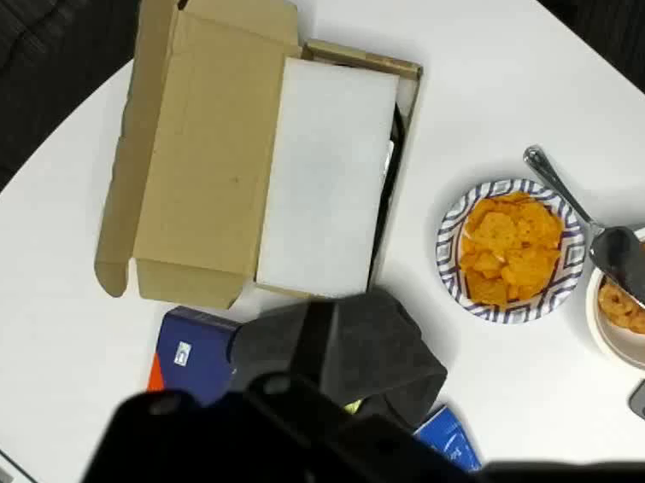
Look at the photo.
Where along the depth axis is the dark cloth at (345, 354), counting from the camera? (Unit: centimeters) About 63.9 centimeters.
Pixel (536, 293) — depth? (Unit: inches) About 25.1 inches.
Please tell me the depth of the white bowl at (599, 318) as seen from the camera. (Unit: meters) About 0.606 meters.
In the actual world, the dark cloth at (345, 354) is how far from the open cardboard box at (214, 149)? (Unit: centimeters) About 24.5 centimeters.
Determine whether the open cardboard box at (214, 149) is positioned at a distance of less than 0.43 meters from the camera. No.
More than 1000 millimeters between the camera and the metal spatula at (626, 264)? No.
